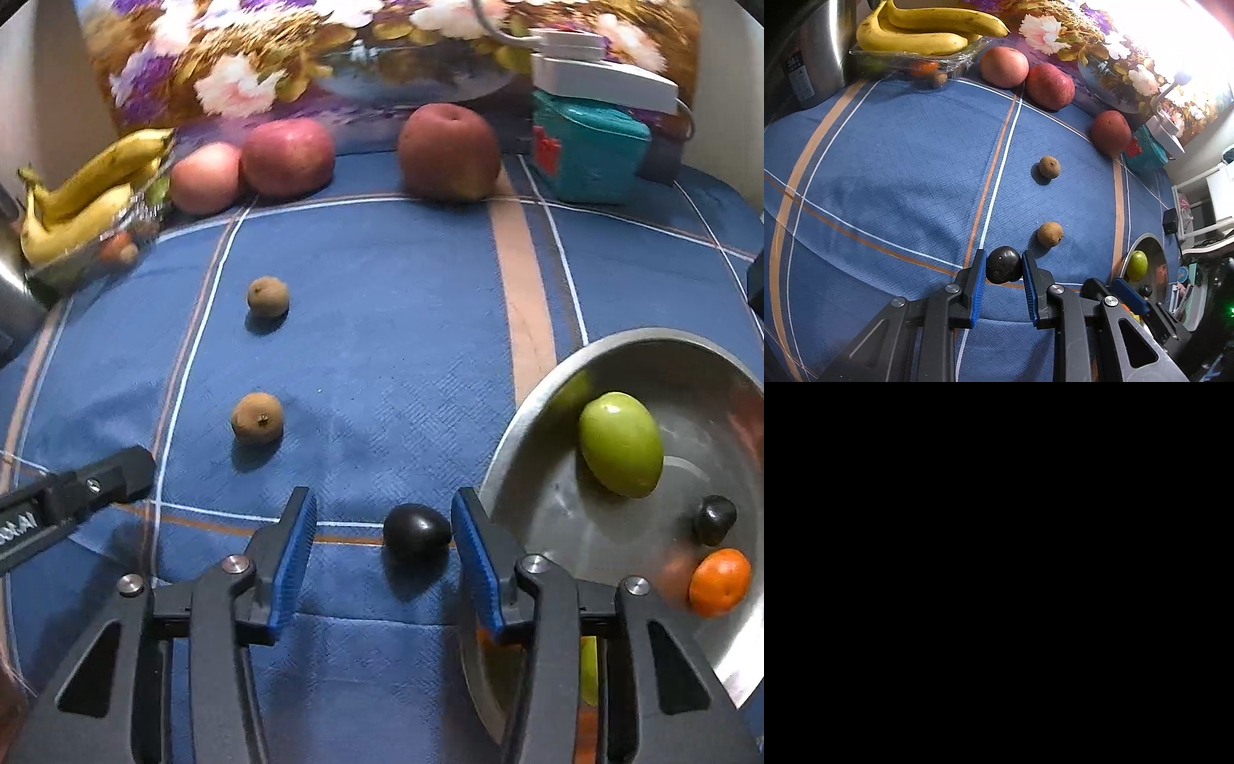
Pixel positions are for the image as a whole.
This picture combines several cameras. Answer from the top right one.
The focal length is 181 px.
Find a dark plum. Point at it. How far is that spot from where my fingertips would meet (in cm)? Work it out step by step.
Where the fingertips would meet: at (1001, 254), depth ≈ 13.1 cm
Dark plum: at (1003, 264), depth ≈ 11.1 cm
Forward = object depth - fingertip depth = 11.1 - 13.1 = -2.0 cm
Right of the fingertips ≈ 0.2 cm
Down from the fingertips ≈ 0.2 cm
Straight-line distance = √(forward² + right² + down²) = √((-2.0)² + 0.2² + 0.2²) = 2.0 cm
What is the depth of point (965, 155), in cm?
18.0
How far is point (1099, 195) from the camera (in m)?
0.239
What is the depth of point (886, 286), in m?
0.120
